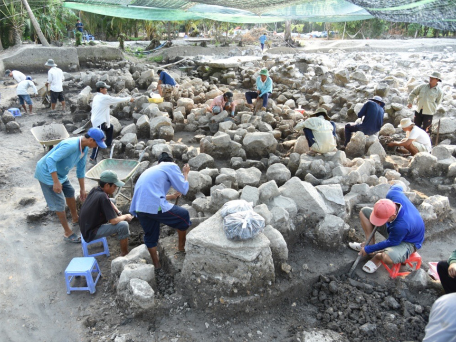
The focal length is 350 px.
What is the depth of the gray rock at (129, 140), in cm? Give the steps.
Edges: (119, 139), (137, 139)
Actual size: about 36.8 cm
Size in the image = 137 - 119 = 18 px
Depth = focal length * actual size / size in the image = 350 * 36.8 / 18 = 715.6 cm
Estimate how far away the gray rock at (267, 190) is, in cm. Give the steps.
Edges: (259, 197), (278, 187)
Actual size: about 28.5 cm
Size in the image = sqrt((278 - 259)^2 + (197 - 187)^2) = 21 px
Depth = focal length * actual size / size in the image = 350 * 28.5 / 21 = 475.0 cm
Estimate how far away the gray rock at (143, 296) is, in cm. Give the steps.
Edges: (142, 279), (142, 310)
Actual size: about 28.7 cm
Size in the image = 310 - 279 = 31 px
Depth = focal length * actual size / size in the image = 350 * 28.7 / 31 = 324.0 cm
